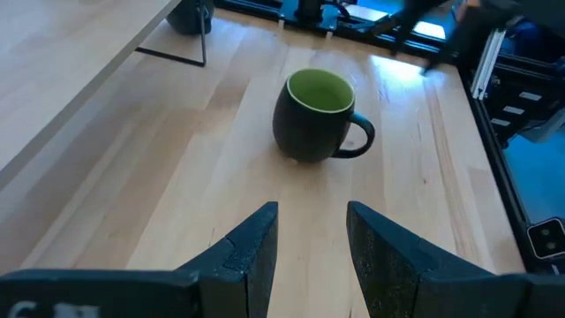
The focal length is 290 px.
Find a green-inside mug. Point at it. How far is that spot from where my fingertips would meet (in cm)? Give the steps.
Where the fingertips would meet: at (311, 212), depth ~ 11.0 cm
Green-inside mug: at (314, 115), depth ~ 32.1 cm
Ahead = object depth - fingertip depth = 32.1 - 11.0 = 21.1 cm
Right of the fingertips ~ 2.3 cm
Down from the fingertips ~ -7.1 cm
Straight-line distance = sqrt(ahead**2 + right**2 + down**2) = sqrt(21.1**2 + 2.3**2 + (-7.1)**2) = 22.4 cm
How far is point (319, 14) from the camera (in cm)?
61.6
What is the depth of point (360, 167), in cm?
42.0
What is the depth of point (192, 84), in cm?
47.0
